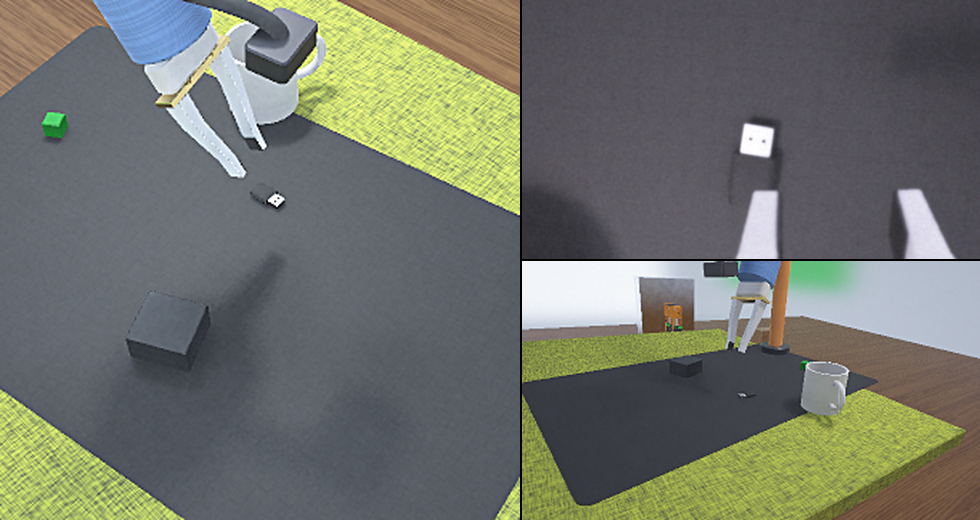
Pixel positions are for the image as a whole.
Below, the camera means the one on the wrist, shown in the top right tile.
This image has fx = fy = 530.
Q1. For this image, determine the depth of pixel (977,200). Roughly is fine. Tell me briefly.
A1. In camera coordinates, pixel (977,200) has a depth of 207 mm.

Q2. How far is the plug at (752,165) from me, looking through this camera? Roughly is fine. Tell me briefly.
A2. The plug at (752,165) sits 212 mm from the camera.

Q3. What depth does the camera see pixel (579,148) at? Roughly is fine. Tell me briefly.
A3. The image puts pixel (579,148) at a depth of 233 mm.

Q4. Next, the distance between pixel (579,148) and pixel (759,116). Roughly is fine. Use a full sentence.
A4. The direct distance between pixel (579,148) and pixel (759,116) works out to 78 mm.

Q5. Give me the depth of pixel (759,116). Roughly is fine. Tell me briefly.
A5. Looking through the camera, pixel (759,116) is about 218 mm away.

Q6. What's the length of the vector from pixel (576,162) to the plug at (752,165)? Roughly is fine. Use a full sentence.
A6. Between pixel (576,162) and the plug at (752,165), the distance is 77 mm.

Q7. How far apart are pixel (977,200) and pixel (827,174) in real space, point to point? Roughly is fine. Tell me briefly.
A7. Going straight from pixel (977,200) to pixel (827,174) covers 62 mm.

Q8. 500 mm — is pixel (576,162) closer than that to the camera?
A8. yep

